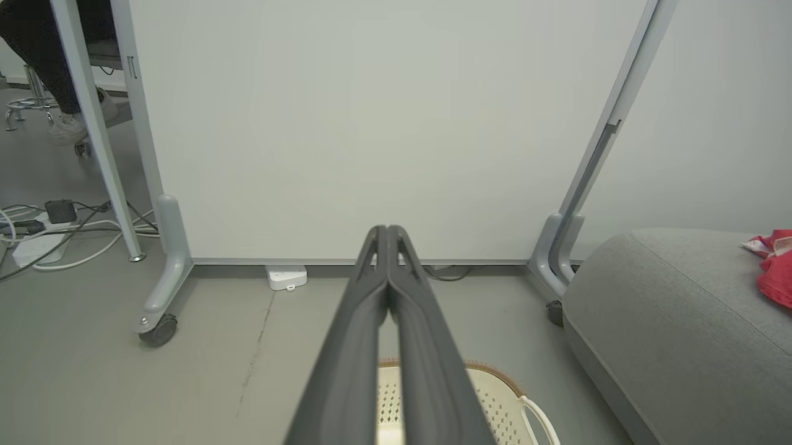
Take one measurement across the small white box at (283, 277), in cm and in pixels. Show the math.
Actual size ≈ 9.7 cm
Opposite edges: (267, 277), (306, 278)
Apparent size = √((306 - 267)² + (278 - 277)²) = 39 px
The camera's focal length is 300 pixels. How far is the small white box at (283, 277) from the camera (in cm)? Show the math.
Distance from the camera = focal length × actual size / apparent size = 300 × 9.7 / 39 = 74.6 cm
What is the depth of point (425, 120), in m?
0.64
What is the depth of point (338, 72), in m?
0.57
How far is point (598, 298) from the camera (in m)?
0.57
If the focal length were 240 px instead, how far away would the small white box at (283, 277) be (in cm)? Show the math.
Distance from the camera = focal length × actual size / apparent size = 240 × 9.7 / 39 = 59.7 cm
